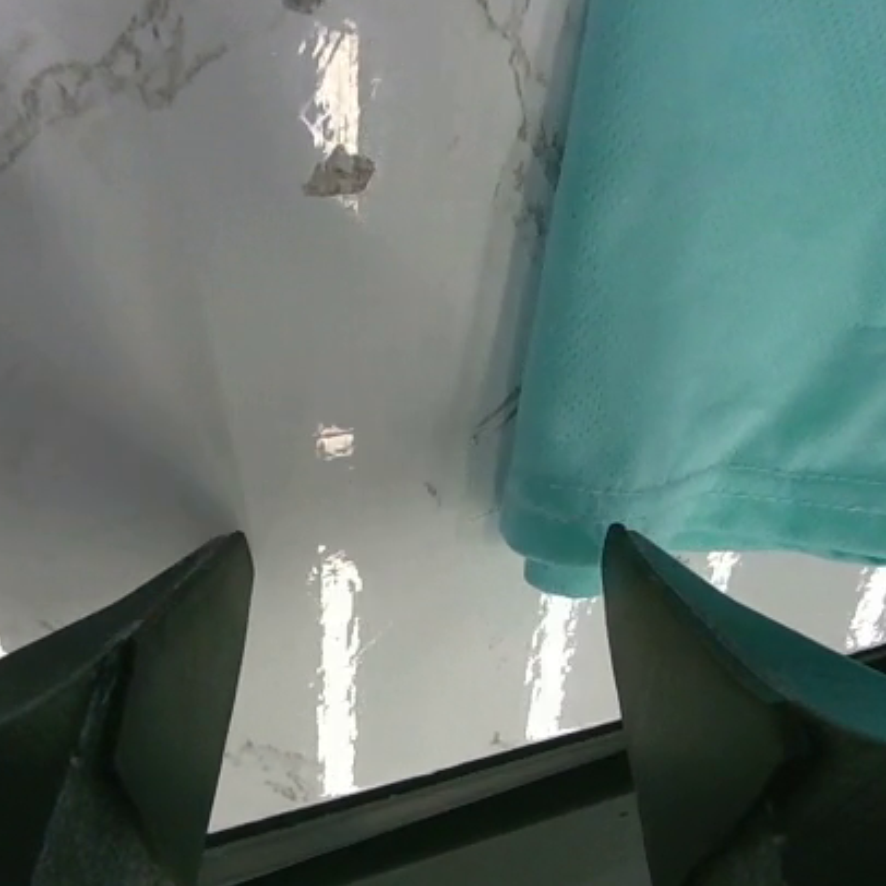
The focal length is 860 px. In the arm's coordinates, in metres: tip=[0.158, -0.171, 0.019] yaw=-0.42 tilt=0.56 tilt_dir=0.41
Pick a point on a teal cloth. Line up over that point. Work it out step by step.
Teal cloth: pixel (828, 302)
Where the gripper would land: (390, 512)
Gap right in the image ≈ 0.087 m
Gap up in the image ≈ 0.033 m
Image right, in the arm's axes = (cos(yaw), sin(yaw)) = (cos(-0.42), sin(-0.42)) = (0.913, -0.408)
Image up, in the arm's axes = (-sin(yaw), cos(yaw)) = (0.408, 0.913)
Move = gap right × image right + gap up × image up = 0.087 × (0.913, -0.408) + 0.033 × (0.408, 0.913) = (0.093, -0.005) m
New position = tip + move = (0.158, -0.171) + (0.093, -0.005) = (0.251, -0.176) m
Length of the move = √(0.093² + (-0.005)²) = 0.093 m
Lined up before the move (within 0.02 m)? 0.093 ≥ 0.02, so no
